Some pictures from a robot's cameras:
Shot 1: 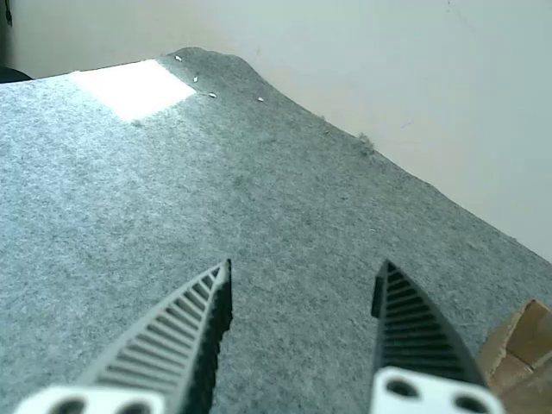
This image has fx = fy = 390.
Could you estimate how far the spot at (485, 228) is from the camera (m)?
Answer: roughly 0.472 m
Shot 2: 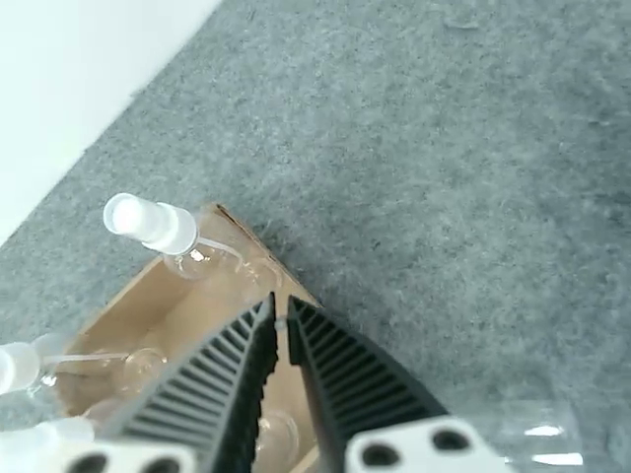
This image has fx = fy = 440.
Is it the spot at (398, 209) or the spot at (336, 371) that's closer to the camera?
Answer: the spot at (336, 371)
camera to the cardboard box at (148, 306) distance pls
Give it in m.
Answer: roughly 0.307 m
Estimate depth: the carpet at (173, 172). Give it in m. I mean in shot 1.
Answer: roughly 0.368 m
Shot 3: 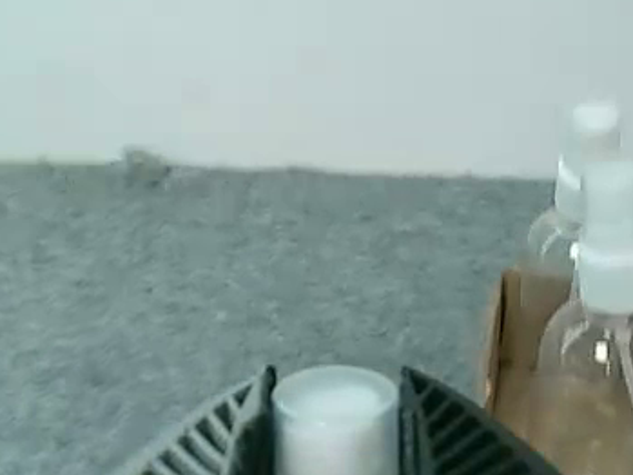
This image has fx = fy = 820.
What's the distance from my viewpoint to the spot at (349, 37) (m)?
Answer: roughly 0.497 m
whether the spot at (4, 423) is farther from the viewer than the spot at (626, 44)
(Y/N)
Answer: N
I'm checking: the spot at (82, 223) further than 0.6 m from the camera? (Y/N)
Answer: N
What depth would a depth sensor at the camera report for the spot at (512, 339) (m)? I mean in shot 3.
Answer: roughly 0.326 m
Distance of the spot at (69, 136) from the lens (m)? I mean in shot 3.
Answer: roughly 0.562 m
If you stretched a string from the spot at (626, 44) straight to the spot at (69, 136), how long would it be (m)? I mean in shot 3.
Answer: roughly 0.359 m
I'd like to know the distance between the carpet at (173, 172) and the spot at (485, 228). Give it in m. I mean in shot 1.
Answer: roughly 0.369 m
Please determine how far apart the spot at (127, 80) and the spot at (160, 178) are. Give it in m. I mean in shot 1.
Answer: roughly 0.169 m
